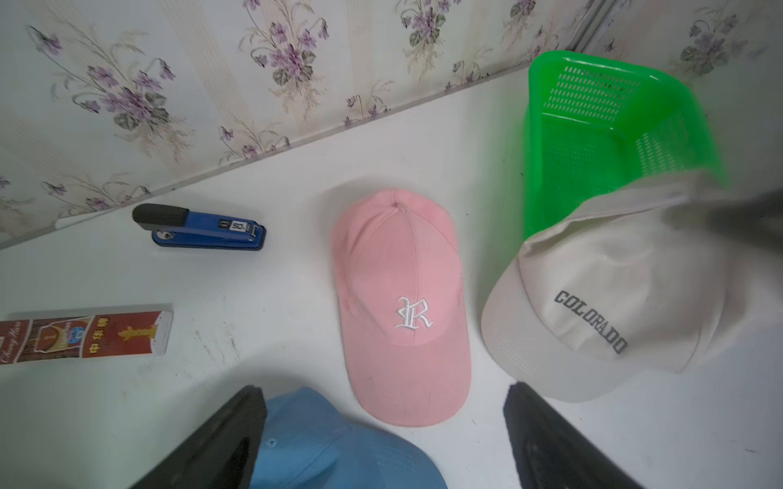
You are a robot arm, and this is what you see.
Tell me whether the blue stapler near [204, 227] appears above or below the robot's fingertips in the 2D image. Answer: Above
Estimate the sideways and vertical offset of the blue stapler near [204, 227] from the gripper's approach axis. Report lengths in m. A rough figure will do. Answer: Left: 0.24 m / down: 0.06 m
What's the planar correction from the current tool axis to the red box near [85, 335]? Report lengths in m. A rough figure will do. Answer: Left: 0.36 m / down: 0.16 m
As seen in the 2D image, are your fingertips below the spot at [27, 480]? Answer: No
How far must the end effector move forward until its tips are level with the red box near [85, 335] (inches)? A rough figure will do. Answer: Approximately 7 in
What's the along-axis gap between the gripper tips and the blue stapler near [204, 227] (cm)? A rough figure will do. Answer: Approximately 27 cm
